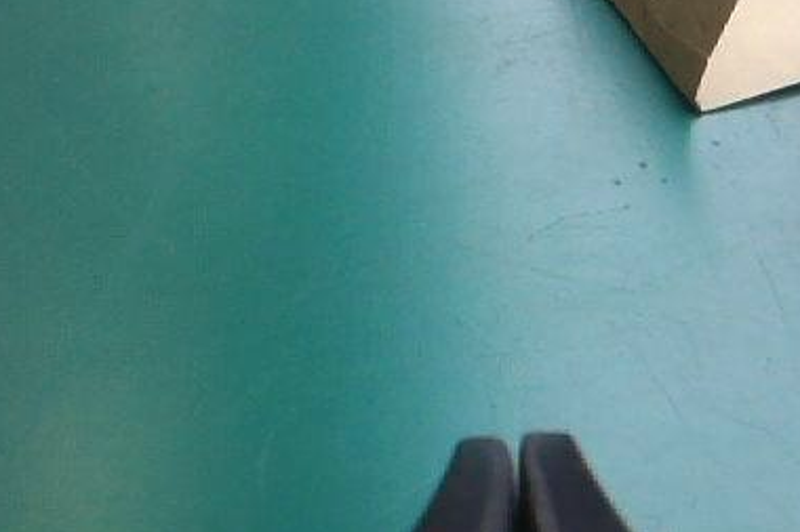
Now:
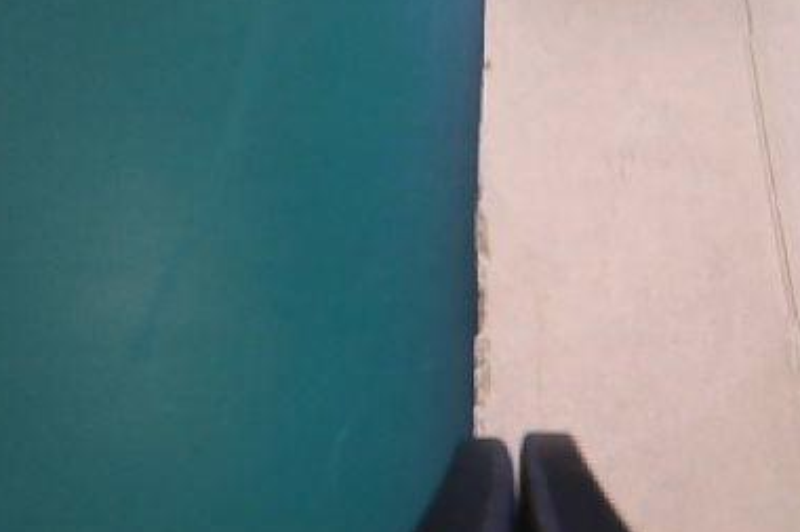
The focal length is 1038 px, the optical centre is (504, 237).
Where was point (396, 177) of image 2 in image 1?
[332, 202]
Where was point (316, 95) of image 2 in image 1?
[256, 134]
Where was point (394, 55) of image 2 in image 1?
[333, 100]
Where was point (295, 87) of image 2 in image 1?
[236, 127]
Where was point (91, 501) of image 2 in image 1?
[10, 499]
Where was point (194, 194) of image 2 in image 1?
[133, 220]
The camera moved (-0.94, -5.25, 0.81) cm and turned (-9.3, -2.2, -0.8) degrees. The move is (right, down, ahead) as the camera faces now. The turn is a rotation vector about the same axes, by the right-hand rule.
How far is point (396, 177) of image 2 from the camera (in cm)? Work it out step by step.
Same point in image 1: (332, 202)
Lens distortion: small
With the camera's turn undone = (332, 202) rotated by (9.3, 2.2, 0.8) degrees = (372, 29)
Parallax in y = 29 − 177 = -148 px
Pixels from centre = 29 − 237 = -208 px
Depth = (focal length × move down − pixels from centre × move ahead) ÷ parallax = (1038 × (-5.25) − (-208) × 0.81) ÷ (-148) = (-5449.5 − (-168.48)) ÷ (-148) = -5281.02 ÷ (-148) = 35.7 cm
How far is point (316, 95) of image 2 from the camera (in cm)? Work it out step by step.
Same point in image 1: (256, 134)
Lens distortion: small
With the camera's turn undone = (256, 134) rotated by (9.3, 2.2, 0.8) degrees = (294, -42)
Parallax in y = -42 − 95 = -137 px
Pixels from centre = -42 − 237 = -279 px
Depth = (focal length × move down − pixels from centre × move ahead) ÷ parallax = (1038 × (-5.25) − (-279) × 0.81) ÷ (-137) = (-5449.5 − (-225.99)) ÷ (-137) = -5223.51 ÷ (-137) = 38.1 cm
